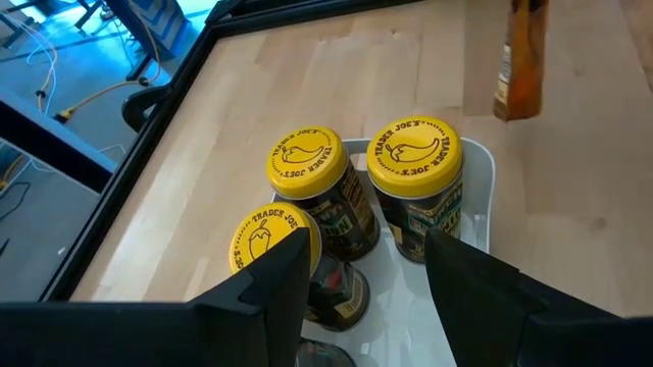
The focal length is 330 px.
How far to the side of the end effector does the yellow lid at (415, 147) lie in cm? Reply in plain English. 3.4 centimeters to the right or so.
For the TCP to reach the white tray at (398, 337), what translation is needed in the TCP frame in cm? Reply in plain English. The white tray is 3.6 centimeters to the right, 11.8 centimeters down and 7.9 centimeters forward.
Along the approach direction, how far is the yellow lid at (415, 147) past the fingertips in cm? Reply in plain English. 7.1 centimeters or so.
